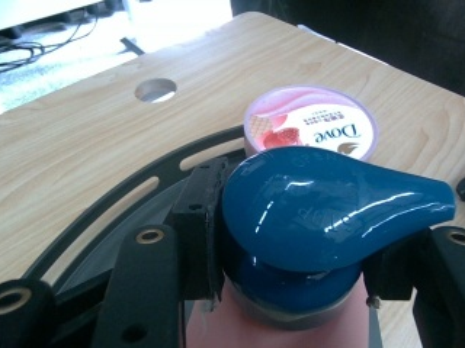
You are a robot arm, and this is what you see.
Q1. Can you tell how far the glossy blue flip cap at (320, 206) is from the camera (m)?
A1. ~0.076 m.

